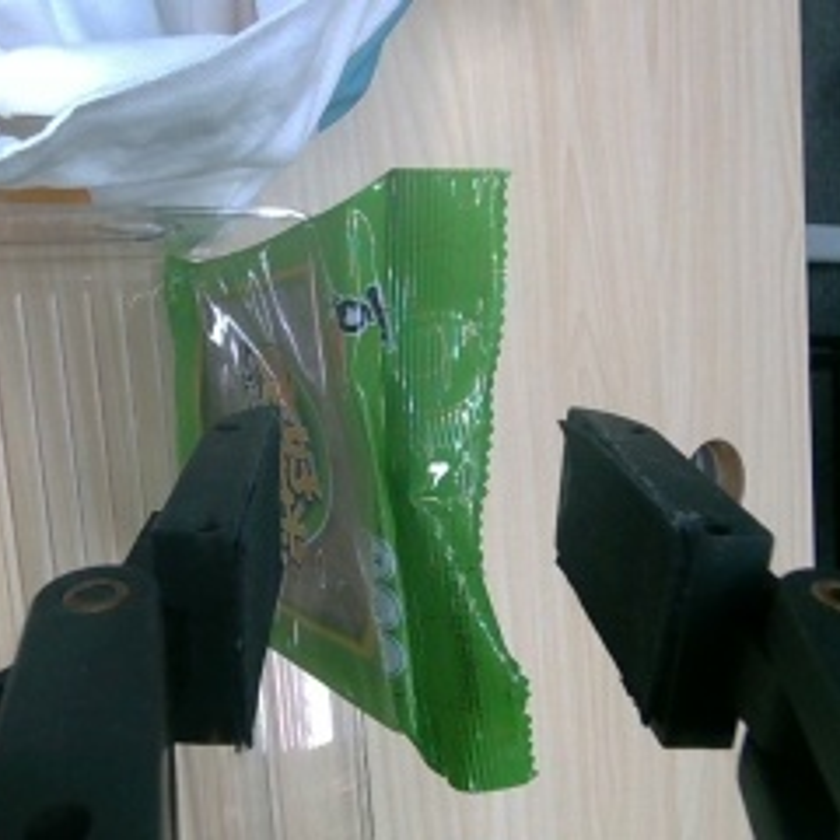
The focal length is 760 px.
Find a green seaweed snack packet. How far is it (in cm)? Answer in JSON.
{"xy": [334, 323], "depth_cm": 14.5}
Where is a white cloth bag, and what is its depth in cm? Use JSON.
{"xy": [148, 99], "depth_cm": 15.4}
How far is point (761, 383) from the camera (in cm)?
40.6
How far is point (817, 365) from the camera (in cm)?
92.0
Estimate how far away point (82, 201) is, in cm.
23.9
